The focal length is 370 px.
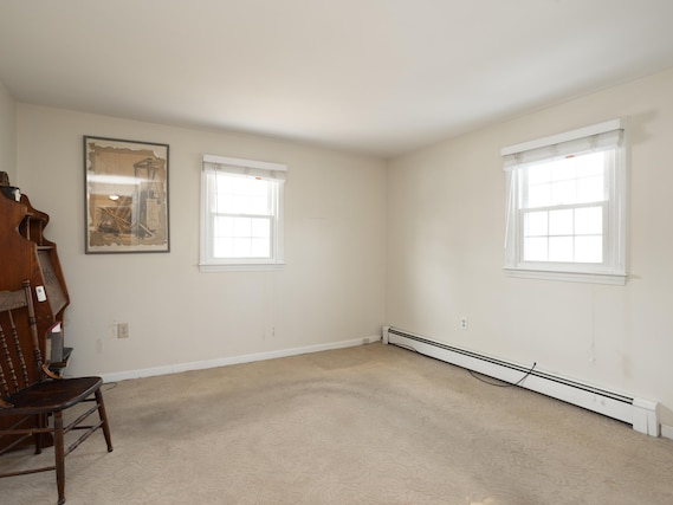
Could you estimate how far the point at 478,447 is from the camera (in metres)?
2.31

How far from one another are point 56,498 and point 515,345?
11.3 feet

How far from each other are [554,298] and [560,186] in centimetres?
94

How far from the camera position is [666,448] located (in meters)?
2.35

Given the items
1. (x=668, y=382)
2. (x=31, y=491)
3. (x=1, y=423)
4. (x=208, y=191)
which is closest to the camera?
(x=31, y=491)

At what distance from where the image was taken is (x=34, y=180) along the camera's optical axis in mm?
3006

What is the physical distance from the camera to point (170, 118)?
11.0ft

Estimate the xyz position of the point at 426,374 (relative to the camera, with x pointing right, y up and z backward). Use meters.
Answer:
(0.87, -1.18, -3.64)

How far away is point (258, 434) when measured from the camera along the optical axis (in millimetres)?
2399

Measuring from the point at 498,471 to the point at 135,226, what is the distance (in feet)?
11.0

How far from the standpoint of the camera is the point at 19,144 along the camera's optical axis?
295 cm

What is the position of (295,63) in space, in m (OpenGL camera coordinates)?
(-0.27, 1.23, -2.40)

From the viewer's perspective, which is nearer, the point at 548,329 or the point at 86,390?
the point at 86,390

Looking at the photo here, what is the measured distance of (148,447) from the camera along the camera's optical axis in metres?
2.21

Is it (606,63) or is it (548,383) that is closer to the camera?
(606,63)

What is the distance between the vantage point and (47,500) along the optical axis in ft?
5.64

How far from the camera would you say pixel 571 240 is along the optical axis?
3085 mm

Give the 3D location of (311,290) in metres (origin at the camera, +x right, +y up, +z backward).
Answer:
(-0.30, -0.45, -4.38)

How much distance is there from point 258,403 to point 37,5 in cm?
279

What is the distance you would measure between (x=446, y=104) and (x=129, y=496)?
335cm

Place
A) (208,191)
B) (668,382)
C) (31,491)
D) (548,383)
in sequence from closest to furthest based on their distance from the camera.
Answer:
(31,491), (668,382), (548,383), (208,191)

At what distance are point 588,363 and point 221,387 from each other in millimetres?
2963

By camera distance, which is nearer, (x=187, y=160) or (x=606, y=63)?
(x=606, y=63)
